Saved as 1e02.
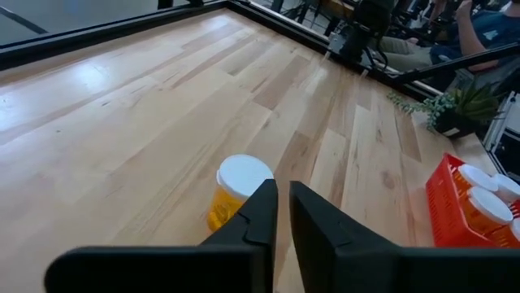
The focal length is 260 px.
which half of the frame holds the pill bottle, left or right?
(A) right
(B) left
(A) right
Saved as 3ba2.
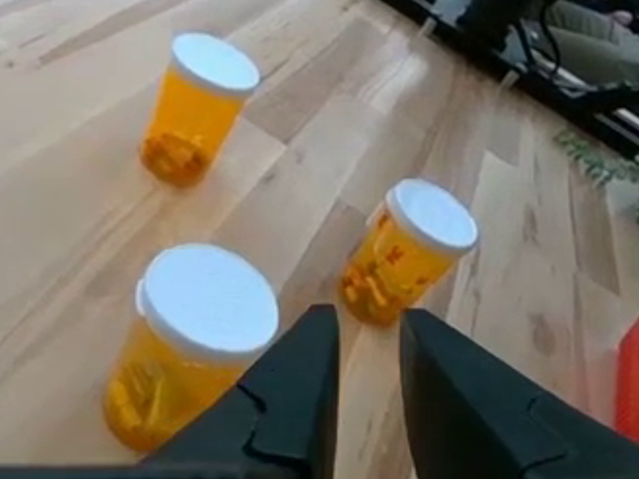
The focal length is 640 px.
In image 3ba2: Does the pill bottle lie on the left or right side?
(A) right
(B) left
(B) left
